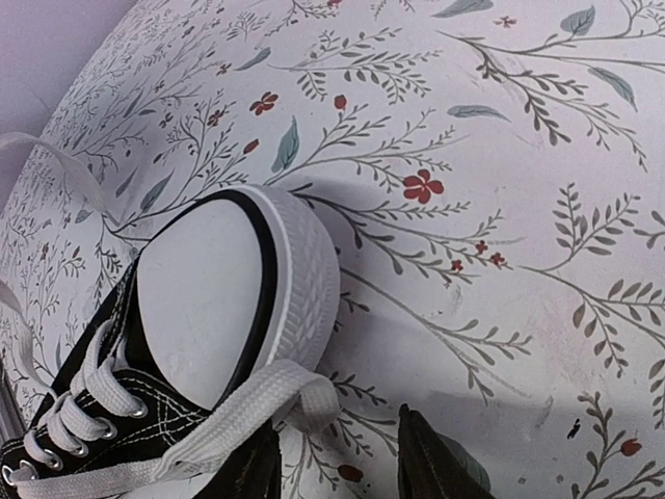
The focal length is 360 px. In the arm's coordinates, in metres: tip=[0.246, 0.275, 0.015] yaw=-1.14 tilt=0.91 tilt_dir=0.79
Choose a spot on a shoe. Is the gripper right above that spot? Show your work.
Shoe: pixel (116, 430)
Spot straight below the gripper: (353, 425)
Offset right in the picture ≈ -0.065 m
Offset up in the picture ≈ -0.005 m
Picture right, in the arm's axes = (cos(yaw), sin(yaw)) = (cos(-1.14), sin(-1.14)) = (0.418, -0.909)
Picture up, in the arm's axes = (-sin(yaw), cos(yaw)) = (0.909, 0.418)
Move = offset right · picture right + offset up · picture up = -0.065 · (0.418, -0.909) + (-0.005) · (0.909, 0.418) = (-0.032, 0.057) m
Goal = tip + move = (0.246, 0.275) + (-0.032, 0.057) = (0.214, 0.332) m
Length of the move = √((-0.032)² + 0.057²) = 0.065 m
Lined up (within 0.02 m)? 0.065 ≥ 0.02, so no
